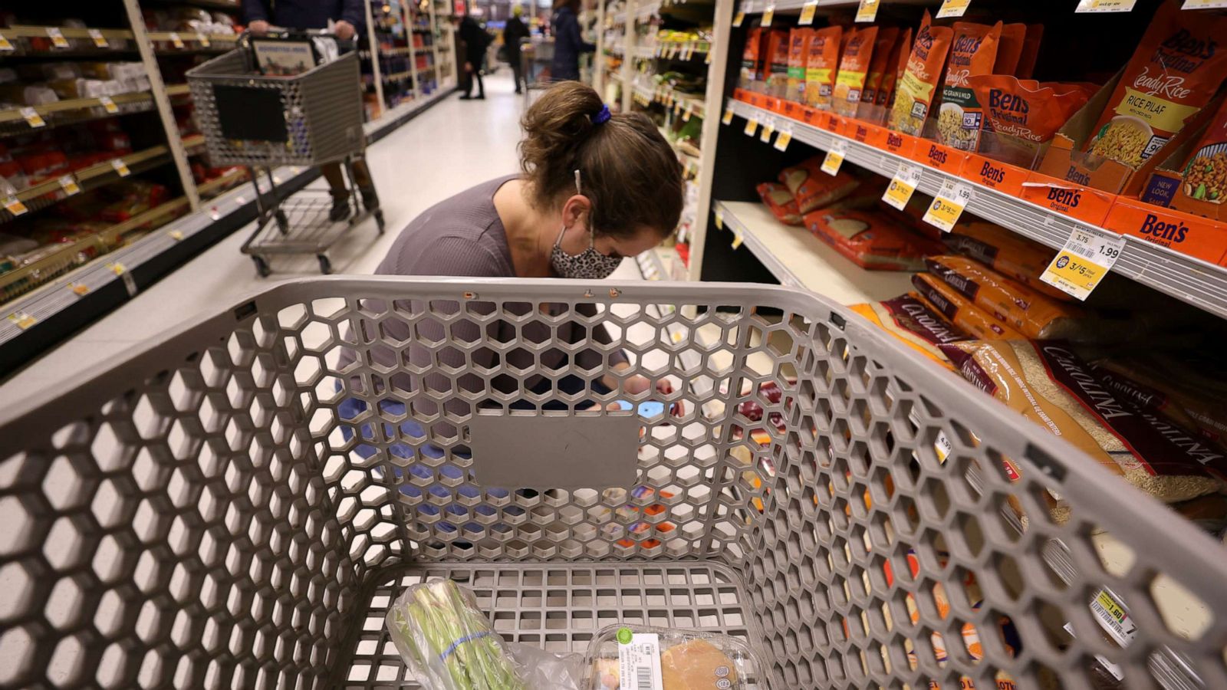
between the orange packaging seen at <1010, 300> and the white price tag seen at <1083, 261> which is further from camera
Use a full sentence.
Of the orange packaging seen at <1010, 300> and the white price tag seen at <1083, 261>, the one with the larger depth is the orange packaging.
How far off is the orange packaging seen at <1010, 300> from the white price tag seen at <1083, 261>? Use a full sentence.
A string stretched from the white price tag seen at <1083, 261> to the orange packaging seen at <1010, 300> would measure 22.4 centimetres.
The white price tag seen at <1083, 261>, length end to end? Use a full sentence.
Judging from the image, the white price tag seen at <1083, 261> is about 7.6 centimetres long.
